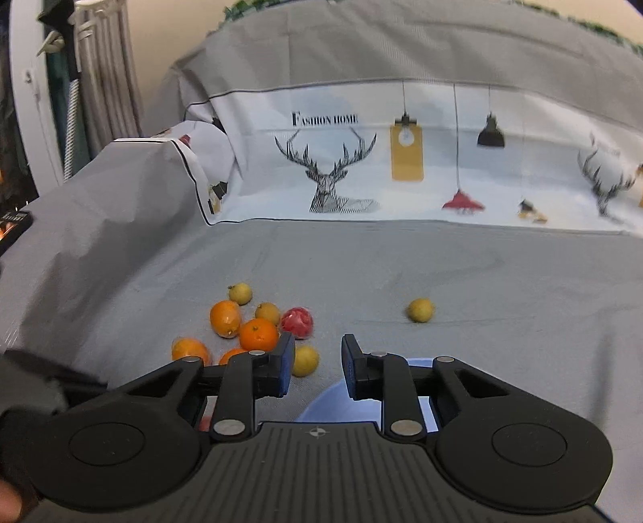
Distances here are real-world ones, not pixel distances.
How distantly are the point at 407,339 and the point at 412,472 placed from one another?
0.257 meters

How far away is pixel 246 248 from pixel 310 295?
145 mm

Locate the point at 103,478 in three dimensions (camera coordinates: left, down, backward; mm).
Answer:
(37, 36, -33)

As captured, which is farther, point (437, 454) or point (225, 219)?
point (225, 219)

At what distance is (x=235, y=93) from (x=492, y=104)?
0.497 meters

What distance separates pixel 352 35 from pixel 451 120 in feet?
0.823

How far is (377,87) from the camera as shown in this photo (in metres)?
0.482

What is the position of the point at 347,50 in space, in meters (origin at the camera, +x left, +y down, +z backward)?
(-0.058, -0.417, -0.463)

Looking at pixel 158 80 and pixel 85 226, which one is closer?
pixel 85 226

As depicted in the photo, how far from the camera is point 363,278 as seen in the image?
0.368m

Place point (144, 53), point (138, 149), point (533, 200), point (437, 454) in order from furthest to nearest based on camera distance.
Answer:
point (144, 53), point (533, 200), point (138, 149), point (437, 454)

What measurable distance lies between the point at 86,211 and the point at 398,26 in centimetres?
59.7

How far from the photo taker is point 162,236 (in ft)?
1.352

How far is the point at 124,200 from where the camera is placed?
0.329 metres

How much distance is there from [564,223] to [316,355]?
508mm

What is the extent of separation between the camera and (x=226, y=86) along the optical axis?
0.517m

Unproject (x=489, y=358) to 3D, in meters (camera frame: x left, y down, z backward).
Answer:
(-0.167, 0.086, -0.250)

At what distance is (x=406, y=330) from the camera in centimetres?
29.5

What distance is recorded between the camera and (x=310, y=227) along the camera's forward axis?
47.8cm

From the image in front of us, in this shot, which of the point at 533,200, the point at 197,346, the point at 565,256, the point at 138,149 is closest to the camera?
the point at 197,346

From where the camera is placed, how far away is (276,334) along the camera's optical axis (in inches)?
11.07

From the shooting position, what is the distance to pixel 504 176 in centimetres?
47.8

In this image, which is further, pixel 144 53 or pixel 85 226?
pixel 144 53
